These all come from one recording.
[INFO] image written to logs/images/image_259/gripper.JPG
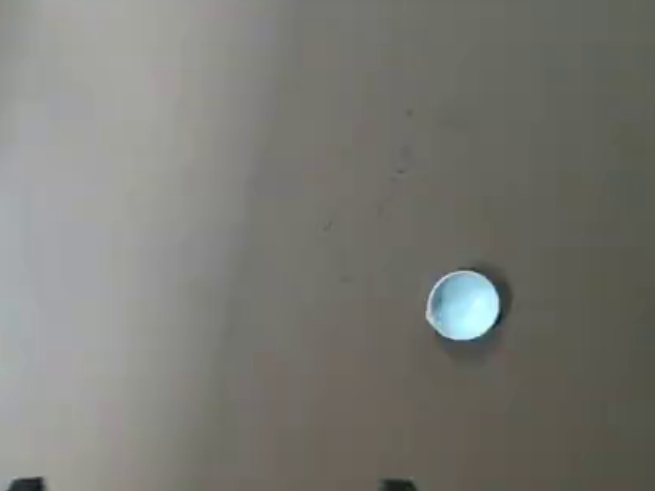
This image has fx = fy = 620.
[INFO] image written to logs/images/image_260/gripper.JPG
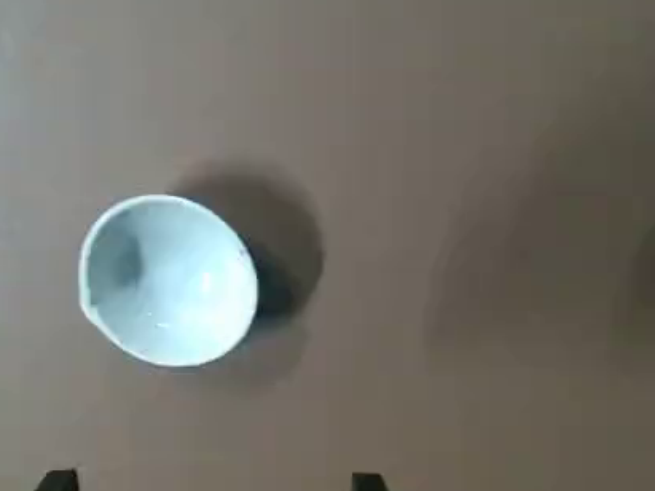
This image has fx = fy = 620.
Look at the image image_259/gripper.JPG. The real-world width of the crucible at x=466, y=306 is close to 66 mm.
